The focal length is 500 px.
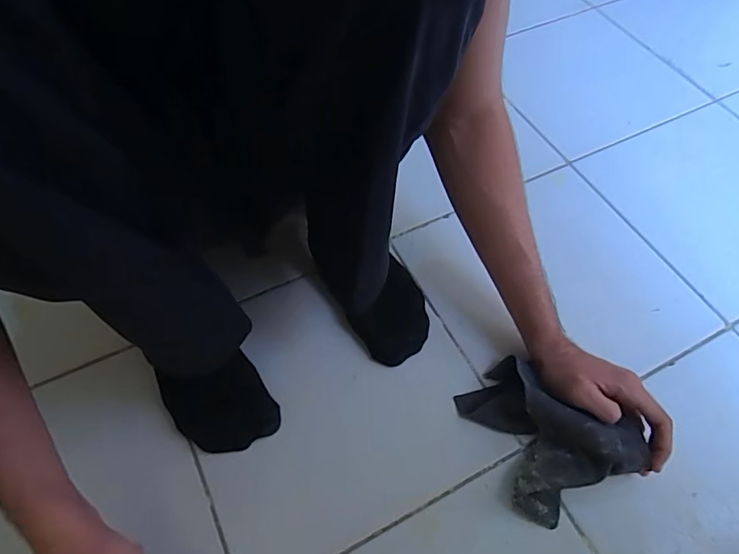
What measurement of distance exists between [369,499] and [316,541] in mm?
62

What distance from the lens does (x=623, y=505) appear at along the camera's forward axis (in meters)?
0.47

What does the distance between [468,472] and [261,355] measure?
0.817 ft

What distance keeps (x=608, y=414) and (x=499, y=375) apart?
0.385ft

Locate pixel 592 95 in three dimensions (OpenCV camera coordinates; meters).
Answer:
(0.423, -0.343, 0.933)

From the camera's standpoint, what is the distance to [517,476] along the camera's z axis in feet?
1.53

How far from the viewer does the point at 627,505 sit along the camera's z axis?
464 millimetres

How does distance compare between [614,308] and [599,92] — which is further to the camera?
[599,92]

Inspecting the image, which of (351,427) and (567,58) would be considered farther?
(567,58)

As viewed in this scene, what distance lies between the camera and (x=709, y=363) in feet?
1.86

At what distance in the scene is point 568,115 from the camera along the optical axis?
3.112 feet

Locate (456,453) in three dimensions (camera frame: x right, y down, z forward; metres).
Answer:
(0.090, 0.181, 0.500)

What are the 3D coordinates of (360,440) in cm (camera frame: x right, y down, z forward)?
(-0.9, 17.1, 51.3)

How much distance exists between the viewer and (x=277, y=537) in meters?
0.46

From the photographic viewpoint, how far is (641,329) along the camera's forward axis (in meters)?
0.61

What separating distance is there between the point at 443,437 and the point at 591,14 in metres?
0.88

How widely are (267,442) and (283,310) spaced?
5.80 inches

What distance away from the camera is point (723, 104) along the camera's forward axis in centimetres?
76.9

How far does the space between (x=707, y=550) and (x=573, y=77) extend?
32.68 inches

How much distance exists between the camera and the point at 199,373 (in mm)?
410

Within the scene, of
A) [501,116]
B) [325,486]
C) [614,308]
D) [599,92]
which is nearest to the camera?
[501,116]

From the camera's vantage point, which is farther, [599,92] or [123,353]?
[599,92]

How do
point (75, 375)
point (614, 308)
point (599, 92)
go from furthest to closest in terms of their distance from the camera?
point (599, 92), point (614, 308), point (75, 375)
